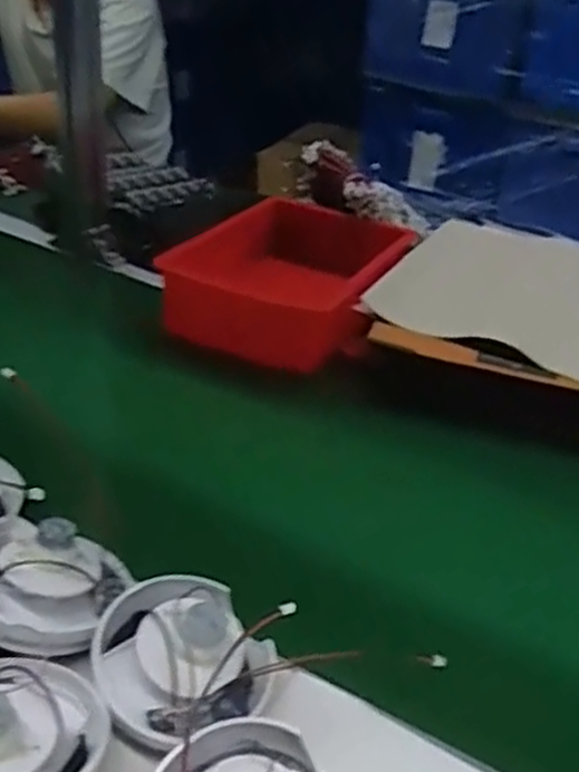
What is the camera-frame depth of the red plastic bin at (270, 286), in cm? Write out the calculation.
Opposite edges: (154, 258), (401, 258)
Real span across the line of sight: about 29.2 cm
Span in the image = 401 - 154 = 247 px
Focal length: about 830 px
Distance from the camera = focal length * real span / span in the image = 830 * 29.2 / 247 = 98.1 cm
